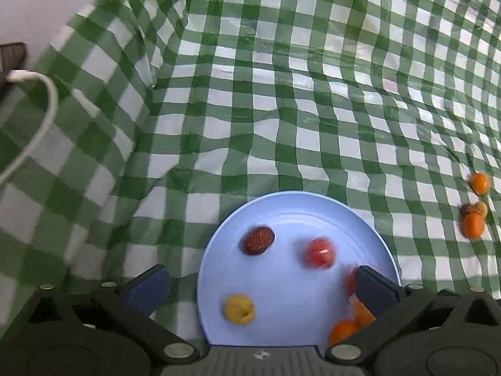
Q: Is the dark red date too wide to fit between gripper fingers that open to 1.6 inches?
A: No
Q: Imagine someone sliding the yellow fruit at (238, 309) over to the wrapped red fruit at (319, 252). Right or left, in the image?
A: Right
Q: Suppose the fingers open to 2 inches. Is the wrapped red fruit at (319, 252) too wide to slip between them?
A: No
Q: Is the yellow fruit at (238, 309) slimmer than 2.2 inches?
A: Yes
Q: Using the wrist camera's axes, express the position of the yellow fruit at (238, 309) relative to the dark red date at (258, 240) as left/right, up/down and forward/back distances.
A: Left: 0.6 inches, down: 2.1 inches and back: 1.4 inches
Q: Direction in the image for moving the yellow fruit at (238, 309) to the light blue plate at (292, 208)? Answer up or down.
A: Up
